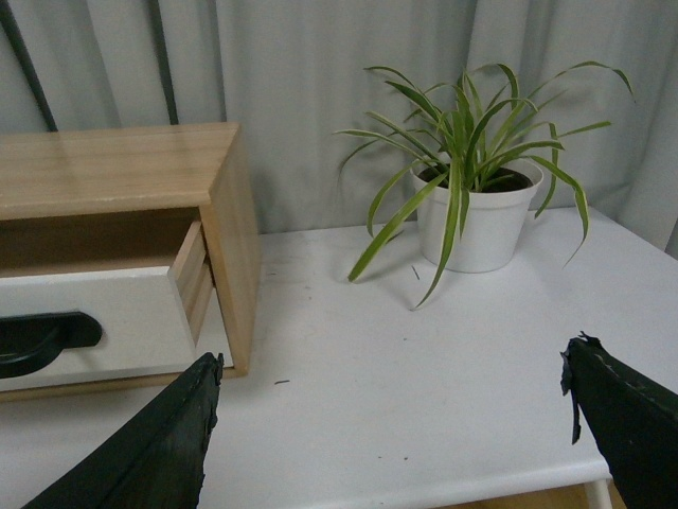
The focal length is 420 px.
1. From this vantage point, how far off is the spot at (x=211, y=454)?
37.1 cm
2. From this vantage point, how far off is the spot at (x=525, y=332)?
49.8 cm
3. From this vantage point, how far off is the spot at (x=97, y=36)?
52.5 cm
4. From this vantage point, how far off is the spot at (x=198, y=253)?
33.6 cm
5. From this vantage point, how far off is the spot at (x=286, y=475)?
35.2 cm
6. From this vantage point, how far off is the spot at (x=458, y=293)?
56.8 cm
